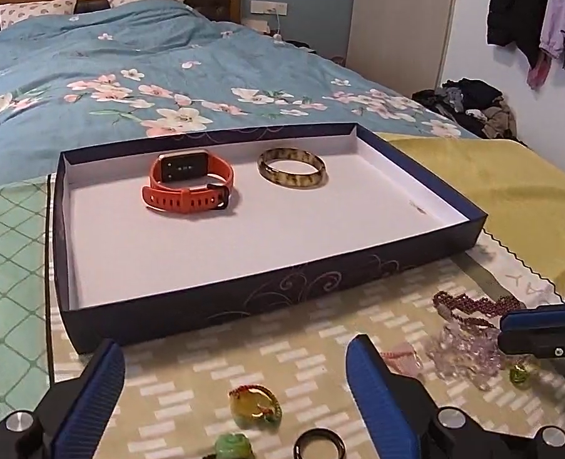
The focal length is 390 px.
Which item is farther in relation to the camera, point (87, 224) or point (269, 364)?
point (87, 224)

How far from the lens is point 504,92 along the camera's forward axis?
1567mm

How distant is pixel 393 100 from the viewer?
989 millimetres

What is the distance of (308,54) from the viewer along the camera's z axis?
1344 millimetres

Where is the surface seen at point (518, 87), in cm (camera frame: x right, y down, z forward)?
(113.9, -67.2, 149.0)

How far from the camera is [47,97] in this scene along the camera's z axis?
1.949 ft

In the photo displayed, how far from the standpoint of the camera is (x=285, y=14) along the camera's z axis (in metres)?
2.28

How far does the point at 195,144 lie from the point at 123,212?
99 millimetres

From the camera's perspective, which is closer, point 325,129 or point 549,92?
point 325,129

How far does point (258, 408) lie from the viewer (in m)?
0.15

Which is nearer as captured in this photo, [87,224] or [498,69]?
[87,224]

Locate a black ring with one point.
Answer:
(320, 453)

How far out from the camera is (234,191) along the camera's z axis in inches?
12.14

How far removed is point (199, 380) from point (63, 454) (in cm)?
11.1

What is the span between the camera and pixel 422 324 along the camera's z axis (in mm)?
217

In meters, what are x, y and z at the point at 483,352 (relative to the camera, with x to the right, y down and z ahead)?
(0.124, 0.072, 0.202)

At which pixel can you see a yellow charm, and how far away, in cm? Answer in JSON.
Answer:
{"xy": [255, 403], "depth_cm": 15.3}

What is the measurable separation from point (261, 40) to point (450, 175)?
1343 millimetres

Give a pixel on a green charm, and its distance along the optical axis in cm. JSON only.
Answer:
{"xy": [230, 450], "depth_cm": 13.3}

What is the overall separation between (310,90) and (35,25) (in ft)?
4.73
